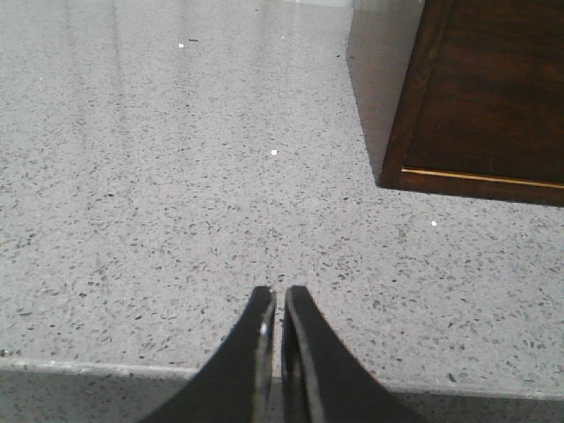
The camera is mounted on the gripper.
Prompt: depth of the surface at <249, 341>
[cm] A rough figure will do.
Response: 8 centimetres

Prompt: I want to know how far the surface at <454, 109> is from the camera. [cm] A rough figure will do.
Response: 22 centimetres

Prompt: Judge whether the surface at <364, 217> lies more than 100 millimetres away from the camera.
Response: Yes

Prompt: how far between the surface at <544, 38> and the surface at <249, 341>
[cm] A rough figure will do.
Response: 20 centimetres

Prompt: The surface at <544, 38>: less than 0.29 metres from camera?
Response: Yes

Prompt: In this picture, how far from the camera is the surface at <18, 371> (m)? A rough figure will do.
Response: 0.14 metres

